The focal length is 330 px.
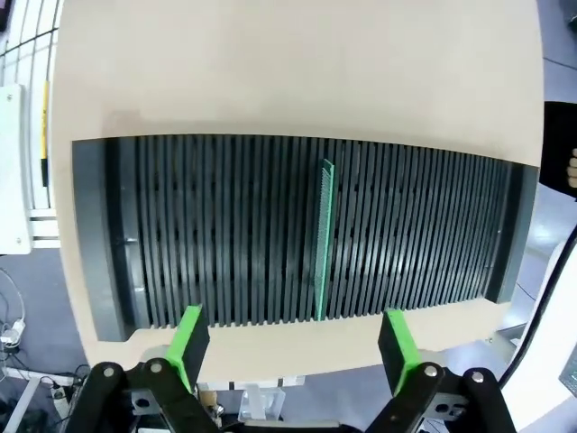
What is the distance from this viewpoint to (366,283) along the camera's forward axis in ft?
1.044

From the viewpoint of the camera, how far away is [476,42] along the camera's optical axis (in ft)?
0.962

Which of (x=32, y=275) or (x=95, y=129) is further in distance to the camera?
(x=32, y=275)

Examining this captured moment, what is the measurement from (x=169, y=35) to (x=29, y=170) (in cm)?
30.0

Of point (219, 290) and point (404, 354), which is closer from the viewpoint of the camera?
point (404, 354)

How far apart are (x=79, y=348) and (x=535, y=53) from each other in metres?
1.801

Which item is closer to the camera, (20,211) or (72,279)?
(72,279)

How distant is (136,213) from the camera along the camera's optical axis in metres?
0.251

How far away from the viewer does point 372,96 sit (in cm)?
29.0

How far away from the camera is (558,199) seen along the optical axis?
1.625 meters

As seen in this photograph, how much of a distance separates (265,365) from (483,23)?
1.606 feet

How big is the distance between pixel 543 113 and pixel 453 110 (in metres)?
0.189

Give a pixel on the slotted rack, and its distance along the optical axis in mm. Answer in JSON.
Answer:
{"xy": [180, 225], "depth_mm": 264}

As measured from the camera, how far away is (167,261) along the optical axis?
26.9cm

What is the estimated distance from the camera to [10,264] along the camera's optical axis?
1.044m

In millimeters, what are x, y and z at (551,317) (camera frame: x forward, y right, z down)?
(493, 550, 192)

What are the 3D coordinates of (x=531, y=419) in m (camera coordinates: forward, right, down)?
(0.667, 0.768, 0.614)

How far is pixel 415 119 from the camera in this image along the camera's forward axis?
30.4 centimetres
